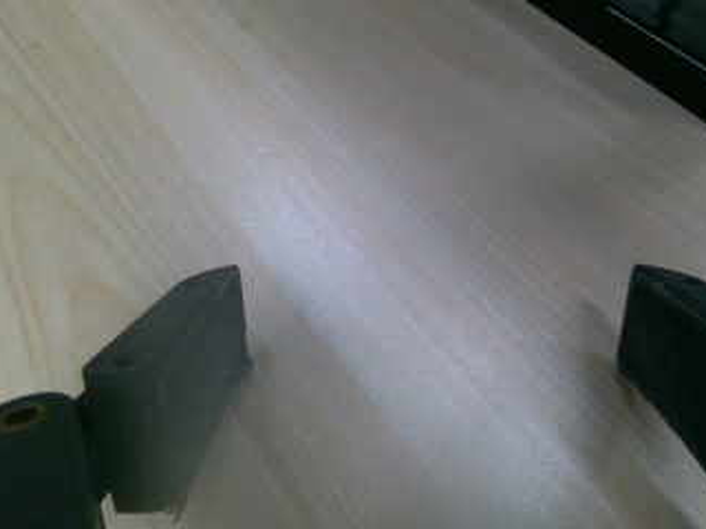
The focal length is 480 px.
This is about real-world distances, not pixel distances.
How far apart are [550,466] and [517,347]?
2.4 cm

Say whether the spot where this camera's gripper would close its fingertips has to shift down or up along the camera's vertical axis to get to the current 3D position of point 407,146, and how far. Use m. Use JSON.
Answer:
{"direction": "up", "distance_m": 0.039}

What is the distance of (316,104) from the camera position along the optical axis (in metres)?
0.141

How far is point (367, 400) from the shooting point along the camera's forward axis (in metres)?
0.099

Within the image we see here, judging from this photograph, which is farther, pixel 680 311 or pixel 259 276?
pixel 259 276

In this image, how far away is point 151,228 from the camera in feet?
0.408

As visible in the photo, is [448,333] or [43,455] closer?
[43,455]

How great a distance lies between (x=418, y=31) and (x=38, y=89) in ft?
0.390

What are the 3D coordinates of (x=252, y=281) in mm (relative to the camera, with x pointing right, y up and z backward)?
(-23, -4, -115)

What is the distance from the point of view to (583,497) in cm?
8.6

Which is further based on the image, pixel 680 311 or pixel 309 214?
pixel 309 214

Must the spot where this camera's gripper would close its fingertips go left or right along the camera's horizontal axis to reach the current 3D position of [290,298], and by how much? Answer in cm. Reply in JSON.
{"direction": "left", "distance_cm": 3.2}

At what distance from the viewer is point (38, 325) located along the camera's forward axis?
11.4 cm

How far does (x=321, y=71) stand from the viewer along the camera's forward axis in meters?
0.148

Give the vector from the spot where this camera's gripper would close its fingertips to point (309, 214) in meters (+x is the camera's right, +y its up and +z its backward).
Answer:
(-0.028, 0.019, -0.011)

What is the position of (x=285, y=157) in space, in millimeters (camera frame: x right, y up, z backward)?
(-18, 29, -132)

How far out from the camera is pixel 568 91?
0.444 feet

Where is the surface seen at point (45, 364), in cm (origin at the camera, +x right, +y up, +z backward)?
(-6.6, -2.2, -10.9)

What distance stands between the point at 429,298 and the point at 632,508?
0.056m

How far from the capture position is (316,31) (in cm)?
15.7

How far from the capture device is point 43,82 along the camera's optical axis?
15.5 centimetres

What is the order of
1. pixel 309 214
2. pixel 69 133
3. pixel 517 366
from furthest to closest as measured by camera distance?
1. pixel 69 133
2. pixel 309 214
3. pixel 517 366

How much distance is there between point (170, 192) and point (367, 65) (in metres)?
0.070

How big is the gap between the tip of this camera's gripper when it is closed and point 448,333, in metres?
0.012

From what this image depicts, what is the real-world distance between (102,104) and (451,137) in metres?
0.104

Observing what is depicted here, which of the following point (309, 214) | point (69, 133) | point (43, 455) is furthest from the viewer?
point (69, 133)

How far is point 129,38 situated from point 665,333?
0.174m
